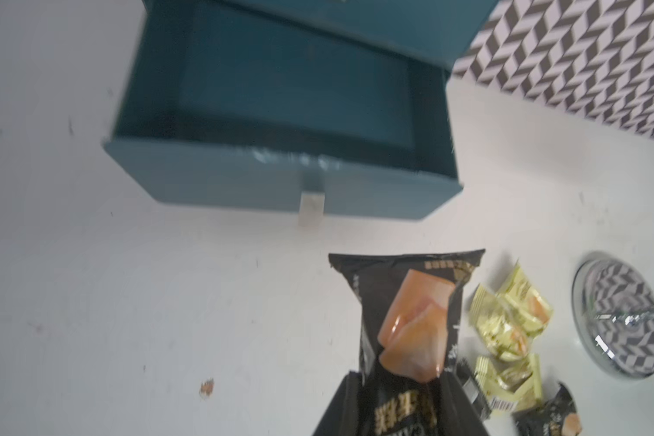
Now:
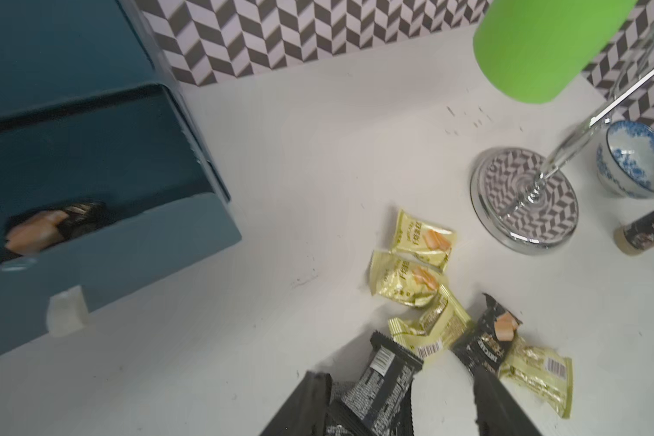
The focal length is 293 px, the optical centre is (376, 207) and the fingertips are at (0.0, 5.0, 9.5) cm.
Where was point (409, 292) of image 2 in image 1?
[498, 341]
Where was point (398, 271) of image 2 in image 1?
[501, 318]
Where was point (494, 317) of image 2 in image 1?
[566, 411]
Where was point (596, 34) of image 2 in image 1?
out of view
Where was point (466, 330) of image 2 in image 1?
[533, 406]
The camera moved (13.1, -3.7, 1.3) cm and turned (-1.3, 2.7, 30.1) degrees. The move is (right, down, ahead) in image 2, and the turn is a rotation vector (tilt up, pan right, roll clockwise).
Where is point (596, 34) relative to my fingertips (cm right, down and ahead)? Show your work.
Match in image 1: out of view, so can't triangulate
Depth by eye ≈ 18.0 cm
Right of the camera ≈ 13.5 cm
Down from the camera ≈ -10.1 cm
Offset = (right, down, depth) - fingertips = (13.5, -10.1, 18.0) - (0.0, 5.0, 9.5) = (13.5, -15.1, 8.5) cm
Between the fingers? no
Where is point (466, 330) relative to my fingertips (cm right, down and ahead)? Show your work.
Match in image 1: (533, 406)
Lens distortion: small
Without the rotation = (533, 406) rotated by (1.3, -2.7, -30.1) degrees = (587, 294)
Shift in x = 587 - 466 = 121 px
Pixels from centre = 587 - 376 = 211 px
Depth = (focal length · move right - pixels from centre · move ahead) / shift = (293 · 13.1 - 211 · 1.3) / 121 = (3838.3 - 274.3) / 121 = 3564 / 121 = 29.5 cm
Right of the camera ≈ 9.0 cm
Down from the camera ≈ 11.6 cm
Offset = (right, down, depth) - fingertips = (9.0, 11.6, 29.5) - (0.0, 5.0, 9.5) = (9.0, 6.6, 20.0) cm
Between the fingers? no
